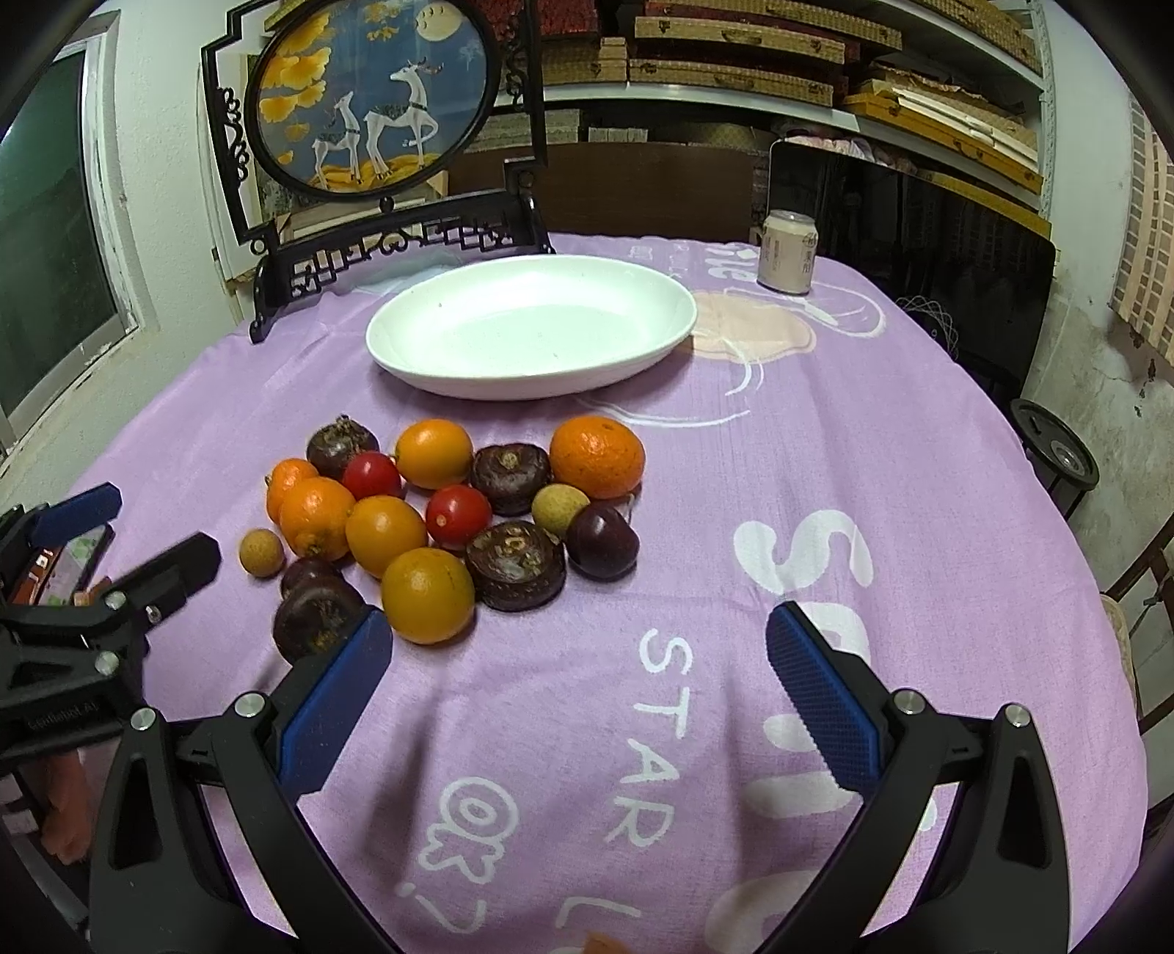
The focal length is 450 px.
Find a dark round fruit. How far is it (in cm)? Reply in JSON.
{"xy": [601, 541], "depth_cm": 17.7}
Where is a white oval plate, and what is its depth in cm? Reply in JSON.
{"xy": [527, 326], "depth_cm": 36.3}
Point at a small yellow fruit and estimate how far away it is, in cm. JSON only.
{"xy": [263, 555], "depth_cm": 18.0}
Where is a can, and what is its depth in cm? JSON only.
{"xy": [789, 233], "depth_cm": 39.7}
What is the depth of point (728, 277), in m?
0.479
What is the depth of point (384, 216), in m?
0.453
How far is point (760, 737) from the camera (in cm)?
13.3
